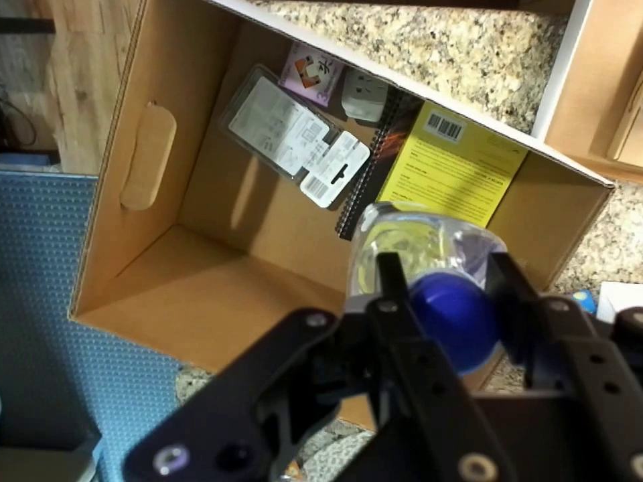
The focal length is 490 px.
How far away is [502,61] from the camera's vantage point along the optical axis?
583mm

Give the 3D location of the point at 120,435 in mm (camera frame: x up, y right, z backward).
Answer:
(-810, -831, -2111)

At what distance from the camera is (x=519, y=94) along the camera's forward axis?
595 mm

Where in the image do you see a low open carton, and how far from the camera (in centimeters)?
(587, 100), 58.5 centimeters

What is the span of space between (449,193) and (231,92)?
30.2cm

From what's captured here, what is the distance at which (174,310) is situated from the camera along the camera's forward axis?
541 mm

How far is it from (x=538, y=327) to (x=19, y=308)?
7.050 feet

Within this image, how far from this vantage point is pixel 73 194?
67.08 inches

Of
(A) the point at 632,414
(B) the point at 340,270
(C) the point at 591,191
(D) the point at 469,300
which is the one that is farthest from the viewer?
(B) the point at 340,270

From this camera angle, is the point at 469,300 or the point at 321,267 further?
the point at 321,267

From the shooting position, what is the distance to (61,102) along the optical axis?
159.7cm

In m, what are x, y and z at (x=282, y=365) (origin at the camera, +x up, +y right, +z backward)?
(-0.026, -0.008, -0.103)

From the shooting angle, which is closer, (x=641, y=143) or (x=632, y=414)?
(x=632, y=414)

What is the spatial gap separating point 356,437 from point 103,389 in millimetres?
1635

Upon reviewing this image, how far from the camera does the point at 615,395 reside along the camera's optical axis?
0.084m

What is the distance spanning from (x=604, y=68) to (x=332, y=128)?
0.337 meters

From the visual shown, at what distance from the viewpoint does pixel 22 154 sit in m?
1.650

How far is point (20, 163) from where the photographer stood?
1.663 m
